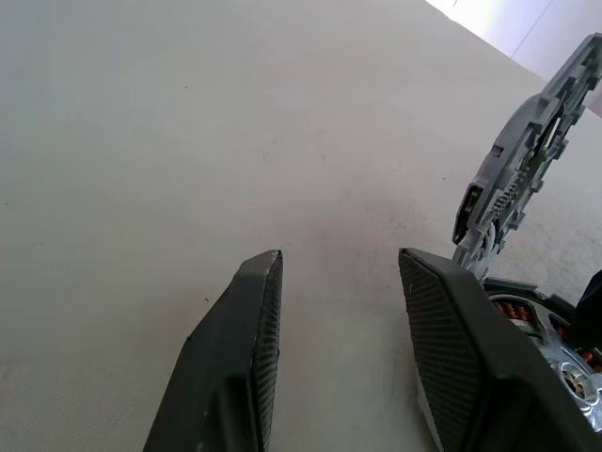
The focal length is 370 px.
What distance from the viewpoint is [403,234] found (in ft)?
0.637

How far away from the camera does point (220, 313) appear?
71 mm

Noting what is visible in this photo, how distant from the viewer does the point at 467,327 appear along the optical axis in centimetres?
6.4

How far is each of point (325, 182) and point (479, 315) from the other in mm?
149

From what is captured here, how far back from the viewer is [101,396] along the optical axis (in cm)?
10.9

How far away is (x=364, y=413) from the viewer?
0.121 meters

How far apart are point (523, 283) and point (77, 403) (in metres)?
0.189

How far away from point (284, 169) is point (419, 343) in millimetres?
138

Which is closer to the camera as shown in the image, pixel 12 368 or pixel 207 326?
pixel 207 326

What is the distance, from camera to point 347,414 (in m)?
0.118

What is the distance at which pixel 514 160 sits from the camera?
11.3 cm

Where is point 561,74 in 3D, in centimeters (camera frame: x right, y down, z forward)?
(8.1, -4.8, 11.4)

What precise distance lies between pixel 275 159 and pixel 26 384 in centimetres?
14.9

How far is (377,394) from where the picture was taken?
0.127 metres

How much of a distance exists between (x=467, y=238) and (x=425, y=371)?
0.175ft

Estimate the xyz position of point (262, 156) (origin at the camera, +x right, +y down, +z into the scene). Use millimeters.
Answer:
(-22, -41, 210)

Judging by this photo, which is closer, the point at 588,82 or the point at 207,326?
the point at 207,326

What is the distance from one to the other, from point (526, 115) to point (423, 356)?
0.081 m

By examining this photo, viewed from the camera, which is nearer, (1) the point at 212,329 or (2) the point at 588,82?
(1) the point at 212,329

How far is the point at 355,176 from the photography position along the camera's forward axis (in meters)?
0.218

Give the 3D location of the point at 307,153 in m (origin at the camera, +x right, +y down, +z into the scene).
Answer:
(0.003, -0.045, 0.222)
